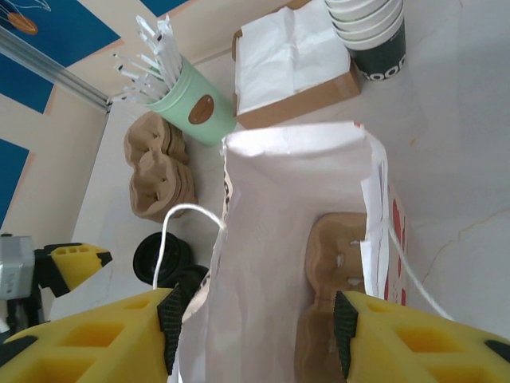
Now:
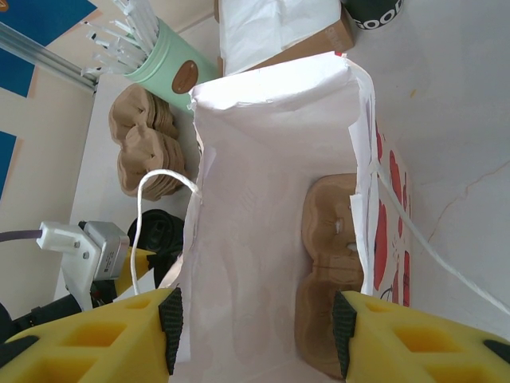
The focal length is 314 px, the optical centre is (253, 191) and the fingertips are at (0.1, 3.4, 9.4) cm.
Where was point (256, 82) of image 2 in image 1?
[282, 137]
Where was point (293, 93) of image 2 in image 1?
[315, 149]
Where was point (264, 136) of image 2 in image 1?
[280, 177]
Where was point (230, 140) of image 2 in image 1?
[253, 181]
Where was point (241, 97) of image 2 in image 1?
[267, 147]
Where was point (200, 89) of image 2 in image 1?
[232, 138]
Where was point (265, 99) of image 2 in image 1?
[289, 151]
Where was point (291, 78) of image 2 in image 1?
[314, 138]
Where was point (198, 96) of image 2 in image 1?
[229, 143]
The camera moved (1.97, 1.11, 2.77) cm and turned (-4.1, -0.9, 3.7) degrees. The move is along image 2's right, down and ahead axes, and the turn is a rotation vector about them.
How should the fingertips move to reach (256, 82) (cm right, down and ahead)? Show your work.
In image 1: (282, 137)
Lens distortion: small
Corrected for the turn = (282, 137) rotated by (4.1, 0.9, -3.7) degrees = (283, 111)
Parallax in y = 111 − 82 = 29 px
Pixels from centre = 111 − 191 = -80 px
Depth = (focal length × move down − pixels from centre × move ahead) / parallax = (314 × 1.11 − (-80) × 2.77) / 29 = (348.54 − (-221.6)) / 29 = 570.14 / 29 = 19.7 cm
Right of the camera = (x − centre x) × depth / focal length = (256 − 253) × 19.7 / 314 = 0.2 cm
Down from the camera = (y − centre y) × depth / focal length = (82 − 191) × 19.7 / 314 = -6.8 cm
Offset = (right, down, depth) − fingertips = (0.2, -6.8, 19.7) − (0.1, 3.4, 9.4) = (0.1, -10.2, 10.3) cm
Between the fingers? no
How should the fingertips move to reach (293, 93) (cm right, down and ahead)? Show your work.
In image 1: (315, 149)
Lens distortion: small
Corrected for the turn = (315, 149) rotated by (4.1, 0.9, -3.7) degrees = (317, 122)
Parallax in y = 122 − 93 = 29 px
Pixels from centre = 122 − 191 = -69 px
Depth = (focal length × move down − pixels from centre × move ahead) / parallax = (314 × 1.11 − (-69) × 2.77) / 29 = (348.54 − (-191.13)) / 29 = 539.67 / 29 = 18.6 cm
Right of the camera = (x − centre x) × depth / focal length = (293 − 253) × 18.6 / 314 = 2.4 cm
Down from the camera = (y − centre y) × depth / focal length = (93 − 191) × 18.6 / 314 = -5.8 cm
Offset = (right, down, depth) − fingertips = (2.4, -5.8, 18.6) − (0.1, 3.4, 9.4) = (2.3, -9.2, 9.2) cm
Between the fingers? no
